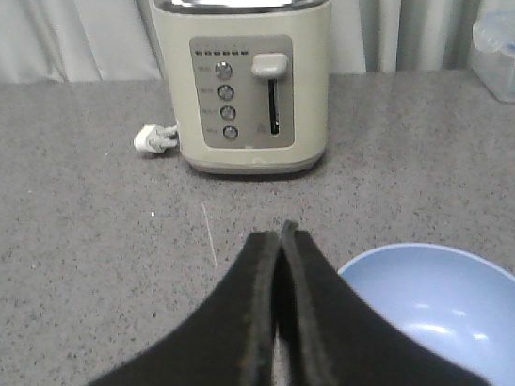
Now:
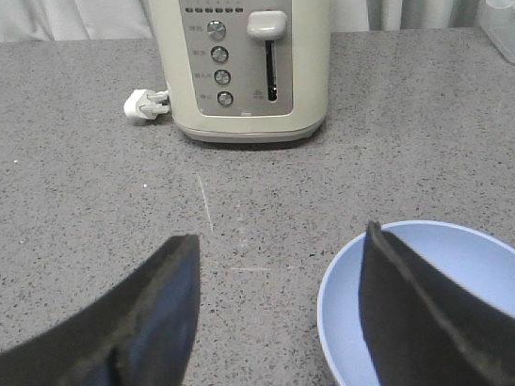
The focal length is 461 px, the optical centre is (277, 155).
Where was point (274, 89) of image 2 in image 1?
[276, 124]
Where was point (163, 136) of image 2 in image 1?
[170, 168]
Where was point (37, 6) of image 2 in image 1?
[54, 49]
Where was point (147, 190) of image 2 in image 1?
[154, 218]
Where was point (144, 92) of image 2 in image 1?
[153, 128]
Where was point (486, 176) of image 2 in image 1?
[479, 206]
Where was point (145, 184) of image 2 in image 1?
[153, 213]
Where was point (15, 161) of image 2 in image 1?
[29, 191]
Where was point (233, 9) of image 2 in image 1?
[239, 52]
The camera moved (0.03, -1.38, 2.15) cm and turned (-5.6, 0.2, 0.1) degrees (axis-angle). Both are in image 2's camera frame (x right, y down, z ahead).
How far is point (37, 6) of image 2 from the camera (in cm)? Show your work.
In image 1: (54, 49)
Lens distortion: small
With the camera's turn undone = (54, 49) rotated by (5.6, -0.2, -0.1) degrees = (46, 0)
Disparity in x = 46 − 37 = 9 px, too small to triangulate
Depth by eye ≈ 61.5 cm
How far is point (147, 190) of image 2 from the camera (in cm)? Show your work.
In image 1: (154, 218)
Lens distortion: small
With the camera's turn undone = (154, 218) rotated by (5.6, -0.2, -0.1) degrees = (153, 173)
Disparity in y = 173 − 190 = -17 px
Pixels from centre = 173 − 155 = 18 px
Depth = (focal length × move down − pixels from centre × move ahead) / disparity = (461 × (-1.38) − 18 × 2.15) / (-17) = (-636.18 − 38.7) / (-17) = -674.88 / (-17) = 39.7 cm
